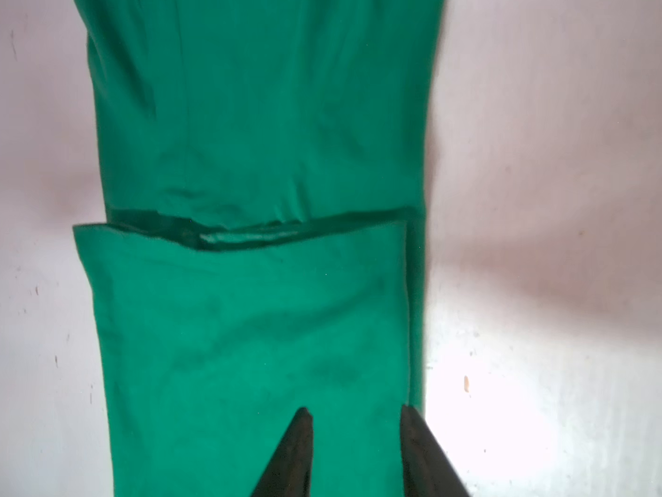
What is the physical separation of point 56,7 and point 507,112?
331mm

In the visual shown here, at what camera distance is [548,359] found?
11.9cm

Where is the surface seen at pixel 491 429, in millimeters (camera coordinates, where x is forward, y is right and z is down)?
(132, 70, 73)

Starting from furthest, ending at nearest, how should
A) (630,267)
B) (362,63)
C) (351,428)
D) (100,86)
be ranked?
(100,86) → (351,428) → (362,63) → (630,267)

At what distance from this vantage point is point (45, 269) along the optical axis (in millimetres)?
303

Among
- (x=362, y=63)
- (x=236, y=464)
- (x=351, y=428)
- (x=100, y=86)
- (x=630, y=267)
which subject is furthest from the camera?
(x=100, y=86)

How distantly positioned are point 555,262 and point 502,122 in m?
0.055

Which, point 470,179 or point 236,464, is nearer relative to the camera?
point 470,179

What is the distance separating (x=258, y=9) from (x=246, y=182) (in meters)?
0.079

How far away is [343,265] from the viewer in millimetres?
145

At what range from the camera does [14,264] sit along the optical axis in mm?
331

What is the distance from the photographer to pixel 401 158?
0.440ft

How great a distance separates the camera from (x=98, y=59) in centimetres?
22.3

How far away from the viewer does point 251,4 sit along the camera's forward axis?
0.524 ft

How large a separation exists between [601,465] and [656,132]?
0.379ft

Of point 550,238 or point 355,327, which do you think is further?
point 355,327

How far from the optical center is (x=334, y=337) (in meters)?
0.154

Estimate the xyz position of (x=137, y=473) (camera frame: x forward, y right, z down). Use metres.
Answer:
(0.241, -0.137, 0.151)

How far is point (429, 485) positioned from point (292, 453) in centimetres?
3.1

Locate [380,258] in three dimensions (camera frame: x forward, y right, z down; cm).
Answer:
(13.9, 2.2, 0.4)

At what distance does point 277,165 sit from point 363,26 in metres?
0.070

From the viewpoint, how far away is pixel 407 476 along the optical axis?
83 millimetres
